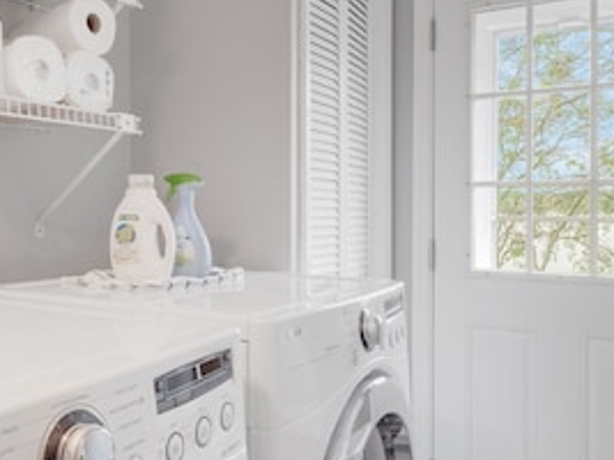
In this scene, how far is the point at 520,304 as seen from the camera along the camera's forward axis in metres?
2.59

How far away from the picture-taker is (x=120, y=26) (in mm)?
2065

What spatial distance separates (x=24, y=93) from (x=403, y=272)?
1.76 m

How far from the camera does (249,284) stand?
63.9 inches

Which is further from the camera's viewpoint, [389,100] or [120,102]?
[389,100]

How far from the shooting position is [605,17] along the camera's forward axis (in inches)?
97.6

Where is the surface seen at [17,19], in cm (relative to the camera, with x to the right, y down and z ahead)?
(-73, -53, 167)

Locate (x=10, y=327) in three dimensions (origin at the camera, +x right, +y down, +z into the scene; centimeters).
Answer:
(-44, 14, 99)

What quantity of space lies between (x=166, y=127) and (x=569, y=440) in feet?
5.56

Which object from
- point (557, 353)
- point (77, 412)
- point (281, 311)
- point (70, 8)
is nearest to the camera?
point (77, 412)

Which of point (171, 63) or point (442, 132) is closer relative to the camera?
point (171, 63)

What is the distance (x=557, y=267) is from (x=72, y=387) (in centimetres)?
215

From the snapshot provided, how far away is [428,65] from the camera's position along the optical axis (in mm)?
2693

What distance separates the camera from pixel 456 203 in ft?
8.76

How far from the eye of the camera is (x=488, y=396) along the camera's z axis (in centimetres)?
264

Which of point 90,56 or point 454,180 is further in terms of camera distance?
point 454,180

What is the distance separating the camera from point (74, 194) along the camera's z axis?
6.14ft

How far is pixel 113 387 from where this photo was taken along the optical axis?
74cm

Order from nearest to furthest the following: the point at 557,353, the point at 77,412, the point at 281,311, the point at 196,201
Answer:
the point at 77,412 < the point at 281,311 < the point at 196,201 < the point at 557,353

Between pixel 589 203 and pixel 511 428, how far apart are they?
0.82m

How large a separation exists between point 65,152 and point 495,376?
66.7 inches

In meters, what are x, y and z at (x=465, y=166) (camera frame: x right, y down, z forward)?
(0.56, -0.23, 2.65)

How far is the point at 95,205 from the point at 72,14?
2.08ft
